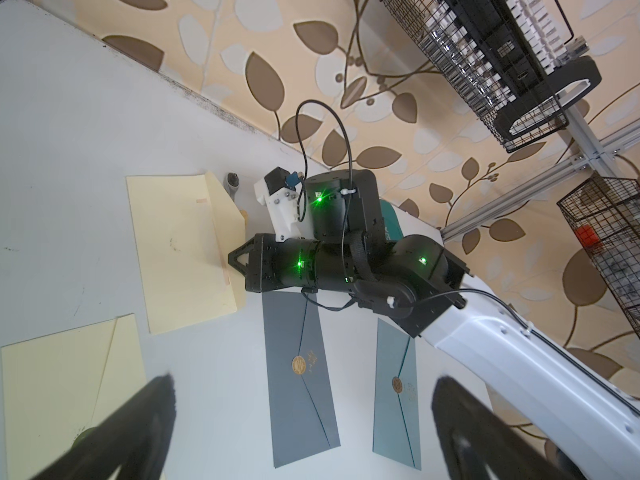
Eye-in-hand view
Which ways, and how much each, should the gripper shift so its fingertips land on the blue-grey envelope at x=304, y=424 (mm)? left by 1 millimetre / down by 308 millimetres / forward by 169 millimetres
If the gripper moves 120 millimetres in the direction it points, is it still short of the round bronze sticker at x=299, y=362, or not? Write 1 for yes and 0 for no. 1
How far to the side of the end effector does the round bronze sticker at x=299, y=362 lie (mm)? left by 9 millimetres
